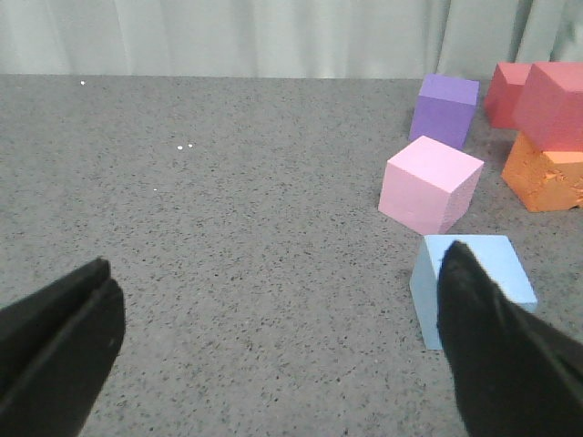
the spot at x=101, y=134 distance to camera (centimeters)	53
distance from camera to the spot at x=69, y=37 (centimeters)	62
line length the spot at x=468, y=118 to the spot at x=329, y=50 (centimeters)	24
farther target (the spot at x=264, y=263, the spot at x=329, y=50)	spot at x=329, y=50
